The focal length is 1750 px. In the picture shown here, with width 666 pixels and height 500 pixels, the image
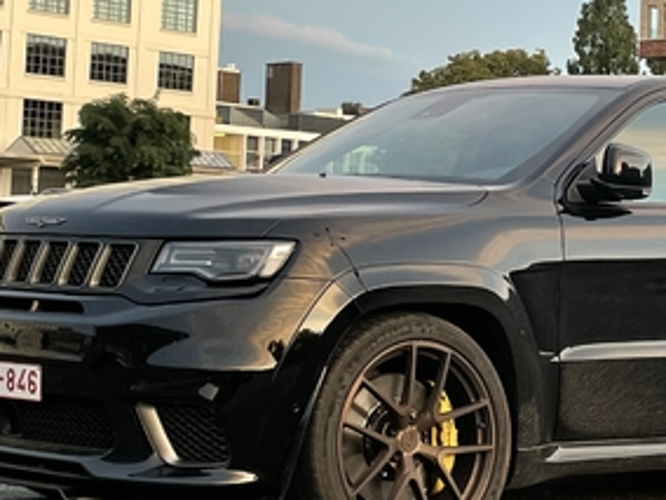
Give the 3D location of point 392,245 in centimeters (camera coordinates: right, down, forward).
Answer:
(19, -2, 563)

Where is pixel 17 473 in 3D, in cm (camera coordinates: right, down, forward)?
(-100, 71, 566)

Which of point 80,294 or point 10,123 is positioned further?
point 10,123

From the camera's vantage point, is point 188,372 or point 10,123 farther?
point 10,123

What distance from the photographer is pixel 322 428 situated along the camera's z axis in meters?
5.41

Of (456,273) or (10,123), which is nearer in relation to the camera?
(456,273)

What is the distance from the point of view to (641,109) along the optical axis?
21.7 feet

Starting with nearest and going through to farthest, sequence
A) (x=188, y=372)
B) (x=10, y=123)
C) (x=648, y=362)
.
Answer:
(x=188, y=372)
(x=648, y=362)
(x=10, y=123)

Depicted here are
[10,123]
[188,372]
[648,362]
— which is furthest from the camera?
[10,123]

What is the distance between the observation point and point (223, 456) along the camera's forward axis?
17.5 feet

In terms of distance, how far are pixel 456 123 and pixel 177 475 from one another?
6.82 ft

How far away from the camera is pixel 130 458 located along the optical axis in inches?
213

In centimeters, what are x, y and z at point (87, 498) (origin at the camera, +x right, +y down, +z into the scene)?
(-75, 76, 544)

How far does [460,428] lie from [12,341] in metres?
1.47

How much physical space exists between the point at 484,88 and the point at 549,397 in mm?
1655

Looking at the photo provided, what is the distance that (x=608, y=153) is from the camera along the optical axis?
6.02m

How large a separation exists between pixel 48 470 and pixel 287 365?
84 centimetres

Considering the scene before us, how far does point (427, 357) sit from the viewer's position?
5.69 meters

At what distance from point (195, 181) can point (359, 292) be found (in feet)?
2.71

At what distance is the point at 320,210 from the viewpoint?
5627 millimetres

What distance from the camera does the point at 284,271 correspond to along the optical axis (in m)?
5.43

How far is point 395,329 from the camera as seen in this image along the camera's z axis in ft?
18.3

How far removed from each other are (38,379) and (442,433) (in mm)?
1296
